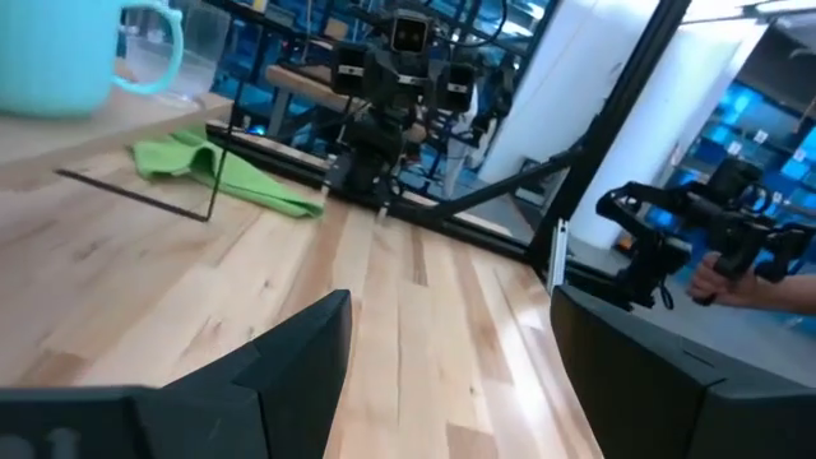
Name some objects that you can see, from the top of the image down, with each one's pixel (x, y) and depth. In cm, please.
light blue mug: [58, 56], 21.8 cm
wooden board: [126, 117], 28.4 cm
green cloth: [188, 152], 56.2 cm
wooden board: [454, 356], 44.8 cm

